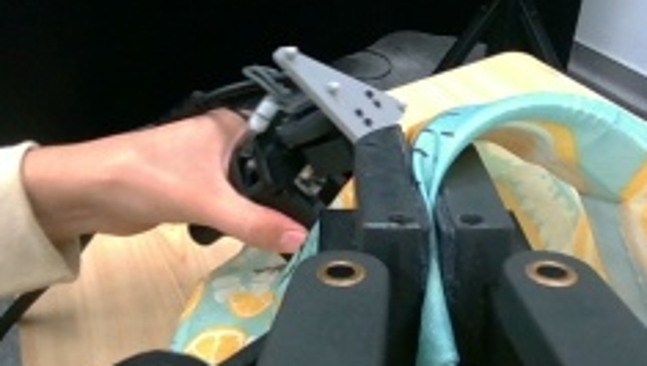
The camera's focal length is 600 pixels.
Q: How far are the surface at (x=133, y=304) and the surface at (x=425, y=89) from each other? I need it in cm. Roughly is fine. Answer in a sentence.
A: The vector from the surface at (x=133, y=304) to the surface at (x=425, y=89) has a length of 39 centimeters.
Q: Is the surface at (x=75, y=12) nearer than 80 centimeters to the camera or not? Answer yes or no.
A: No.
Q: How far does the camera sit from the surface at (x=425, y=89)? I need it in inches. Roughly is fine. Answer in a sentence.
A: The range from the camera to the surface at (x=425, y=89) is 27 inches.
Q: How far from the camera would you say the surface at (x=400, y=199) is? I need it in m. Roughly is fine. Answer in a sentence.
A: In camera coordinates, the surface at (x=400, y=199) has a depth of 0.09 meters.
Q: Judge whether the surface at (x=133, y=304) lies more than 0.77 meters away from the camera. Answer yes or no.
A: No.
